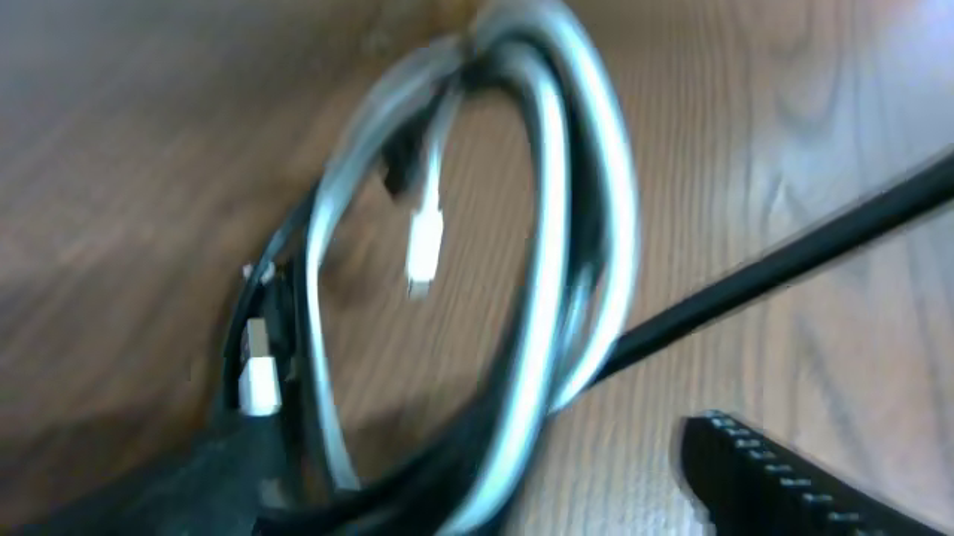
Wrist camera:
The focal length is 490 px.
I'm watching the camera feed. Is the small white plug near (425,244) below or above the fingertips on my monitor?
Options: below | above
above
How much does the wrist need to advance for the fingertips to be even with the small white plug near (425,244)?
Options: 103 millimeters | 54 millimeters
103 millimeters
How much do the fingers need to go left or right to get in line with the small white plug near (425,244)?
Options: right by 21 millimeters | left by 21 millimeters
left by 21 millimeters
